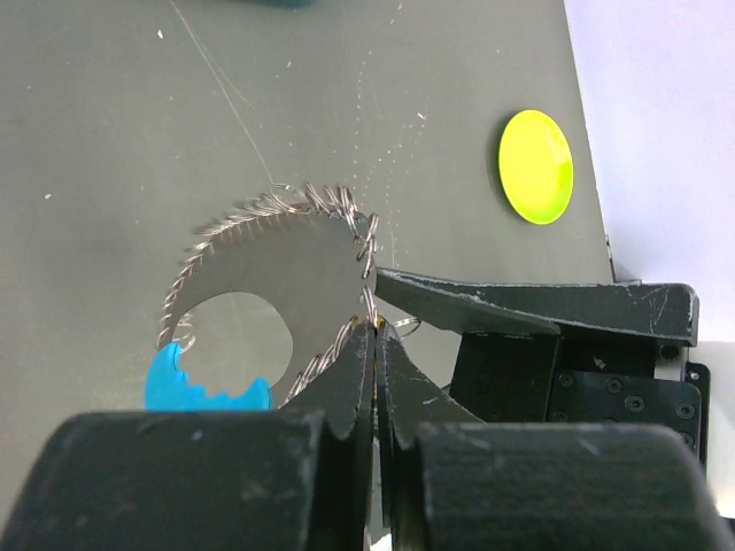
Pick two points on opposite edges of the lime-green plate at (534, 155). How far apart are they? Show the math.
True span: about 15.2 cm
Edge pixels: (531, 110), (540, 223)
Apparent span = sqrt((540 - 531)^2 + (223 - 110)^2) = 113 px
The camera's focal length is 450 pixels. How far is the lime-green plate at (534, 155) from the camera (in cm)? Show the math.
Depth = focal length * true span / apparent span = 450 * 15.2 / 113 = 60.5 cm
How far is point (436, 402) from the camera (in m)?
0.083
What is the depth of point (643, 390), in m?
0.160
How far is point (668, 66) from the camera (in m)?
0.622
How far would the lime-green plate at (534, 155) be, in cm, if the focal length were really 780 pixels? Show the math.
Depth = focal length * true span / apparent span = 780 * 15.2 / 113 = 104.9 cm
